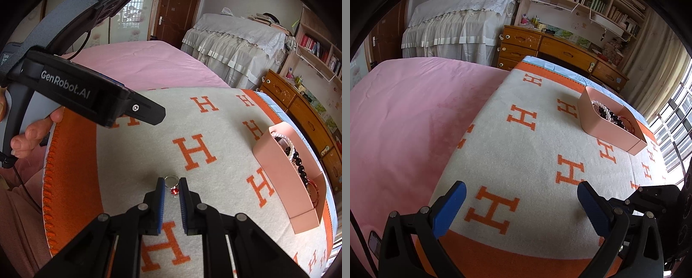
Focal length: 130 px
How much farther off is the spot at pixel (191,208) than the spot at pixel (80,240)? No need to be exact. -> The spot at pixel (191,208) sits 4 centimetres further back.
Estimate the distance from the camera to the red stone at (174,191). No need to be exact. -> 12 centimetres, roughly.
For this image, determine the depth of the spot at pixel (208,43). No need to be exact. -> The spot at pixel (208,43) sits about 120 centimetres away.
